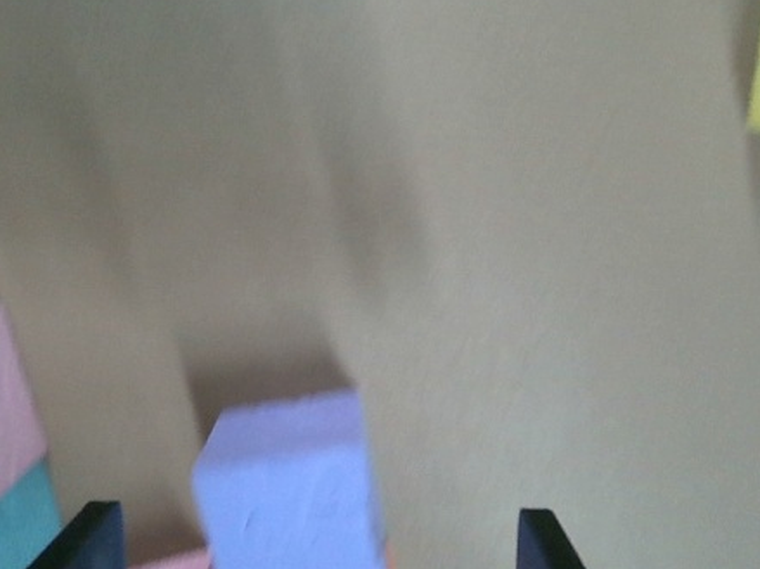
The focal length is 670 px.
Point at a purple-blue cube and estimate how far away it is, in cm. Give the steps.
Pixel: (283, 476)
Endpoints: (205, 525), (376, 497)
Span in pixels = √((376 − 205)² + (525 − 497)²) = 173 px
True span ≈ 5.7 cm
Depth = focal length × true span / span in pixels = 670 × 5.7 / 173 = 22.1 cm
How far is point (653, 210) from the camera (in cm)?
26.6
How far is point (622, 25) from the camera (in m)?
0.254
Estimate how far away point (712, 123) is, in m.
0.261
